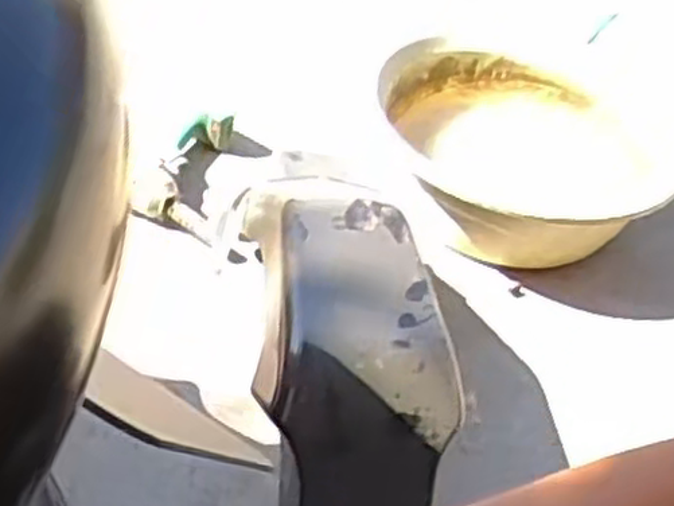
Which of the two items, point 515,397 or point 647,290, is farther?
point 647,290

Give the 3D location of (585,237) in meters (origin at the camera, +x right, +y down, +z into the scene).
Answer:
(0.268, -0.017, 1.022)

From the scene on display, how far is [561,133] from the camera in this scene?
1164 millimetres

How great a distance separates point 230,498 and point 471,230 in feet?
1.314

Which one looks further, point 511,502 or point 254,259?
point 254,259

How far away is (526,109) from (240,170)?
15.32 inches

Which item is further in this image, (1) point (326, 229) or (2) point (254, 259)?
(2) point (254, 259)

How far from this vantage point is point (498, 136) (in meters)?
1.170

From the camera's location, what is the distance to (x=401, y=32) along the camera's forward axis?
172.1 cm

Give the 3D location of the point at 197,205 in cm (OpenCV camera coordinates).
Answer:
(-16.3, -5.6, 108.5)

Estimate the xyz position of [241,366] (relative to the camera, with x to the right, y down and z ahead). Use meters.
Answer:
(-0.104, 0.124, 1.027)

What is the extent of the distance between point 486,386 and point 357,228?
0.245 meters

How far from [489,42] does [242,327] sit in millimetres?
980

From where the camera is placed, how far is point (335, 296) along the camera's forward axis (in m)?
0.743

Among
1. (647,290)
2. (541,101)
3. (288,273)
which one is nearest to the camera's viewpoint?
(288,273)

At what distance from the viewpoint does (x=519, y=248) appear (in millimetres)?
1032

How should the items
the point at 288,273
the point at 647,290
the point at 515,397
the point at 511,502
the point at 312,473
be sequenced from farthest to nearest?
1. the point at 647,290
2. the point at 515,397
3. the point at 288,273
4. the point at 312,473
5. the point at 511,502

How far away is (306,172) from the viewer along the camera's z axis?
926 millimetres

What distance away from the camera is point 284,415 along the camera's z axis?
727 millimetres

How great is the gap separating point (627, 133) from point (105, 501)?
73.6 centimetres

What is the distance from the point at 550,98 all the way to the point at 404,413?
0.657 metres

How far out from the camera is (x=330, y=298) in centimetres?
74.1

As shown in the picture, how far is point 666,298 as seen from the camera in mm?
1083
